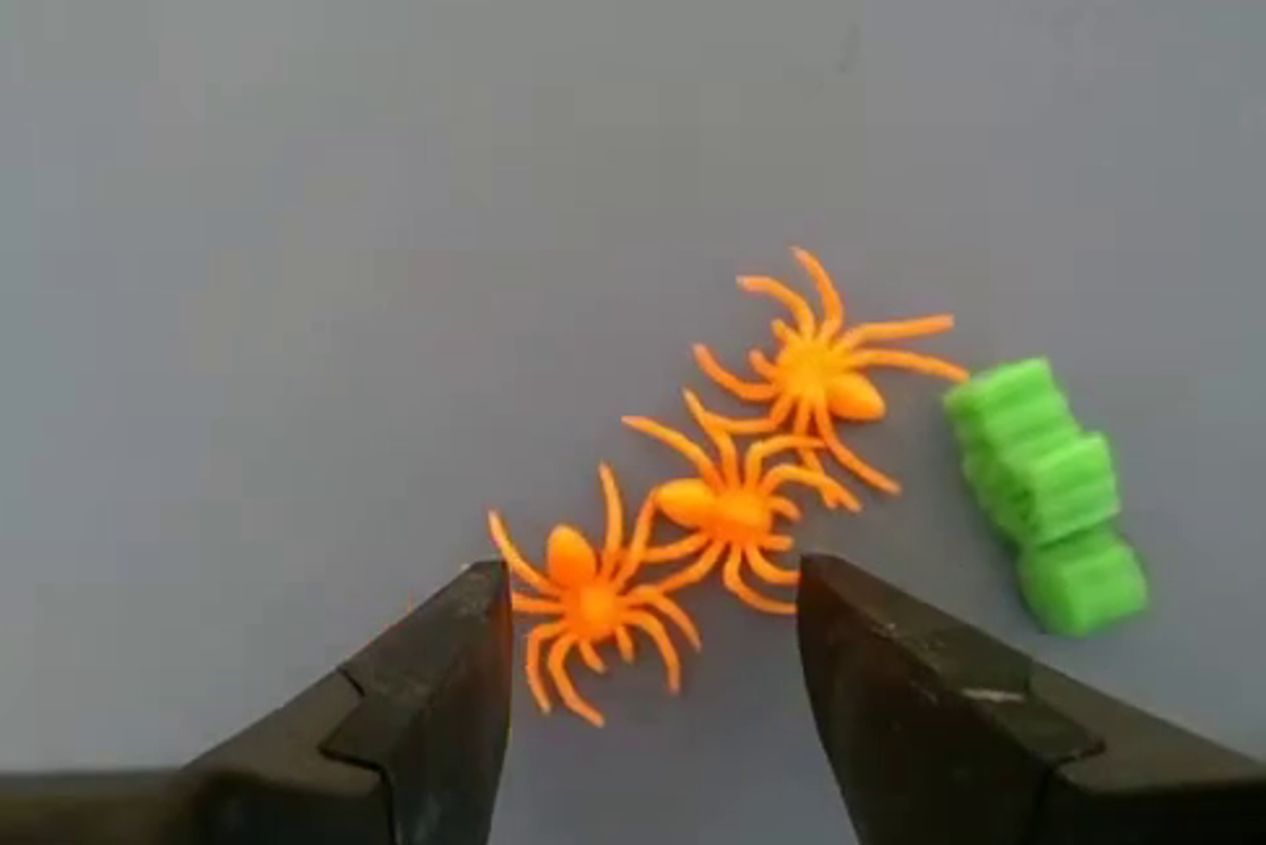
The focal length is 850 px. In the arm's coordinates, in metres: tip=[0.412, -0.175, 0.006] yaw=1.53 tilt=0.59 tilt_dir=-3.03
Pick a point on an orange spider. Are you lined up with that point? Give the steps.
Orange spider: at (594, 607)
Where the gripper would land: (651, 609)
Gap right in the picture ≈ -0.007 m
Gap up in the picture ≈ 0.001 m
Picture right, in the arm's axes = (cos(yaw), sin(yaw)) = (cos(1.53), sin(1.53)) = (0.041, 0.999)
Picture up, in the arm's axes = (-sin(yaw), cos(yaw)) = (-0.999, 0.041)
Move = gap right * picture right + gap up * picture up = -0.007 * (0.041, 0.999) + 0.001 * (-0.999, 0.041) = (-0.001, -0.007) m
New position = tip + move = (0.412, -0.175) + (-0.001, -0.007) = (0.411, -0.182) m
Length of the move = sqrt((-0.001)^2 + (-0.007)^2) = 0.007 m
Lined up (within 0.02 m)? 0.007 < 0.02, so yes
